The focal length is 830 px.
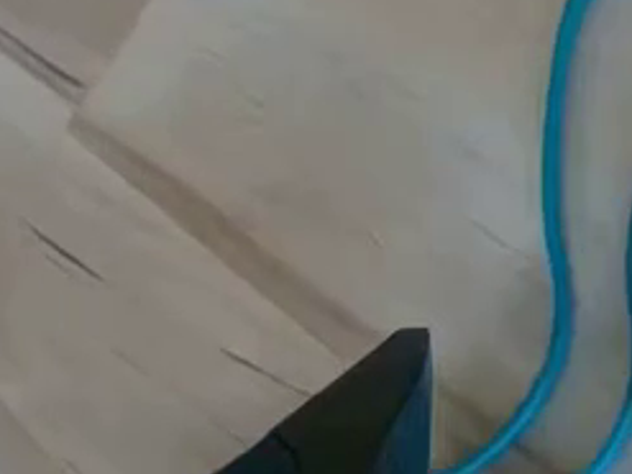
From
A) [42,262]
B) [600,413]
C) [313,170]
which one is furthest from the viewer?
[42,262]

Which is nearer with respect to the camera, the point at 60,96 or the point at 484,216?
the point at 484,216

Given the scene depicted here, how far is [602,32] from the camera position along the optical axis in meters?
0.105

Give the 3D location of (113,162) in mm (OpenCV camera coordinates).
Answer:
(-32, -12, 142)

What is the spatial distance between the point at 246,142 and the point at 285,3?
0.88 inches

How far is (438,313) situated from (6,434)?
0.075 metres

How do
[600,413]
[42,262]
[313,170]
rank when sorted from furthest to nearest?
[42,262], [313,170], [600,413]

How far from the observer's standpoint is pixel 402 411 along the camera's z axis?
81mm

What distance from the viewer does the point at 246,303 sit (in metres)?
0.125

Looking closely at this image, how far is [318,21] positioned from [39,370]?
71 mm

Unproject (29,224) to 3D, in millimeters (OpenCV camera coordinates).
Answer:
(-46, -2, 148)

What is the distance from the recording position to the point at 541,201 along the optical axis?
0.348 feet

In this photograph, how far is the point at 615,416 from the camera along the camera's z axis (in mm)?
97

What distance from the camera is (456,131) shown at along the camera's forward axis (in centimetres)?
11.4

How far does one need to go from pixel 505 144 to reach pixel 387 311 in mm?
28

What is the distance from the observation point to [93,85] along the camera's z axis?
0.147m

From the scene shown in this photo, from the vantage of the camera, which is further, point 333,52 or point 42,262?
point 42,262

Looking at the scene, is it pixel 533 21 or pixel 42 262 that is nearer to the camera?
pixel 533 21

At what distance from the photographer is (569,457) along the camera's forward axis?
0.099m

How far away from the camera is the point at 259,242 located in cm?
12.6

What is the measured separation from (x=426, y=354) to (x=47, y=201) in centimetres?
7.8

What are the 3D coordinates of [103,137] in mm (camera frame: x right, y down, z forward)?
(-34, -16, 144)

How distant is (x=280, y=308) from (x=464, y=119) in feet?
0.124
